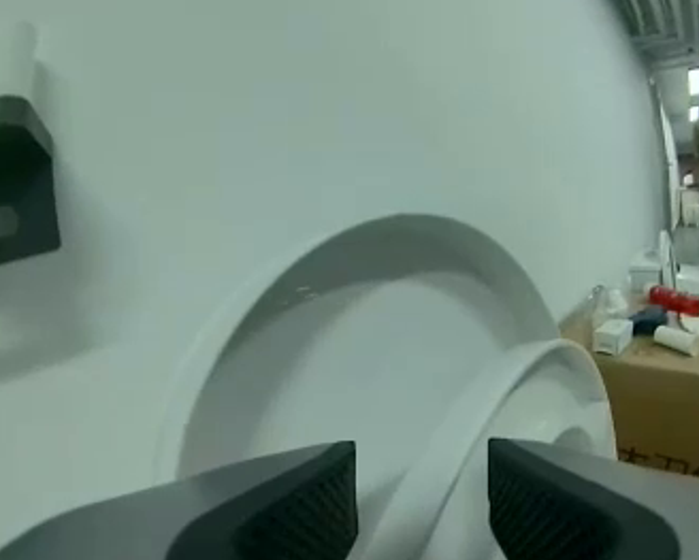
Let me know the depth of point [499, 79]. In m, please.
Its depth is about 0.563 metres.
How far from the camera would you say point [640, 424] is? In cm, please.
The depth is 45.7 centimetres.
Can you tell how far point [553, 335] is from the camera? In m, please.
It's 0.265 metres away.
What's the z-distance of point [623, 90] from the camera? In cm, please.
Looks like 119.6 centimetres.
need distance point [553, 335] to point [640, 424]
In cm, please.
Looks like 50.2 centimetres.
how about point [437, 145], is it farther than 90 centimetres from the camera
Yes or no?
no
